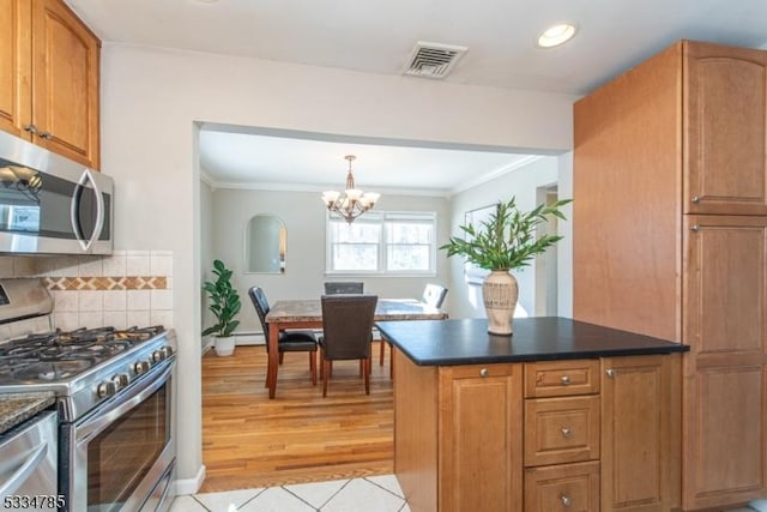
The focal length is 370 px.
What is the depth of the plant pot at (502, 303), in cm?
193.1
